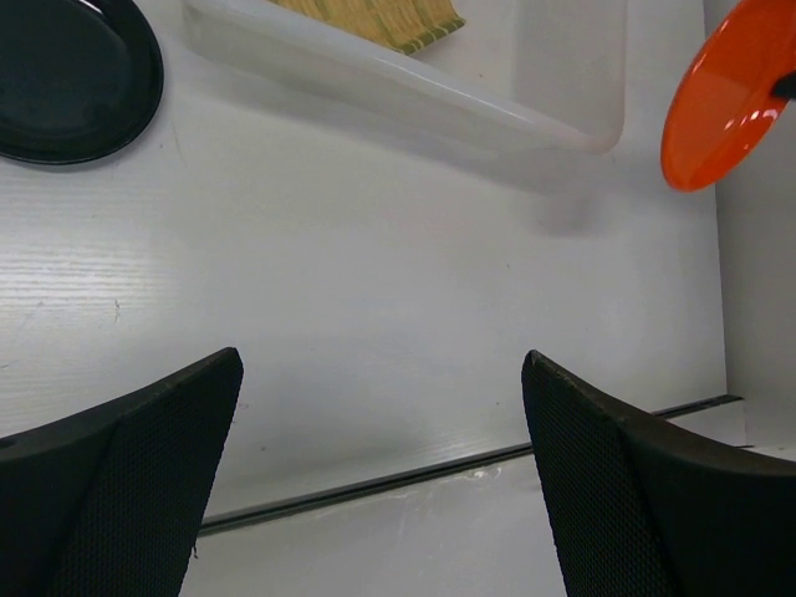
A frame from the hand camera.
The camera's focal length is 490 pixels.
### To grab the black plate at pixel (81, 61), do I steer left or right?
left

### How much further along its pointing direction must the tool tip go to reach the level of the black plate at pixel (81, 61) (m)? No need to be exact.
around 0.27m

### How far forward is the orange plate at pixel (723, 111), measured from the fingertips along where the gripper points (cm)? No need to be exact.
around 27cm

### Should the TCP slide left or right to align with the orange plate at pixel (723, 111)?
right

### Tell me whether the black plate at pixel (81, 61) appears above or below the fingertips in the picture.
above

